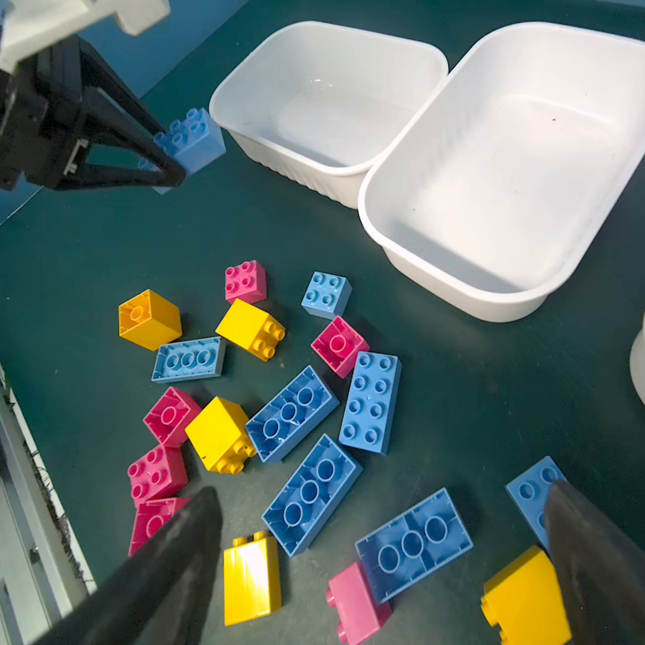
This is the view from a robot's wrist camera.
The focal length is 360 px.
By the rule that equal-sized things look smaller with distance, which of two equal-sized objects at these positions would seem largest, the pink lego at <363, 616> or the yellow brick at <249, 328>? the pink lego
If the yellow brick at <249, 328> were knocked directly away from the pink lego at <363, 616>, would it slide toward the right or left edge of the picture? left
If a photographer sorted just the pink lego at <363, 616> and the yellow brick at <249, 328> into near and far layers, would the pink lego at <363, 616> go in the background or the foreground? the foreground
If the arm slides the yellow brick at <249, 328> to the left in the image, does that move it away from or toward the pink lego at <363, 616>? away from
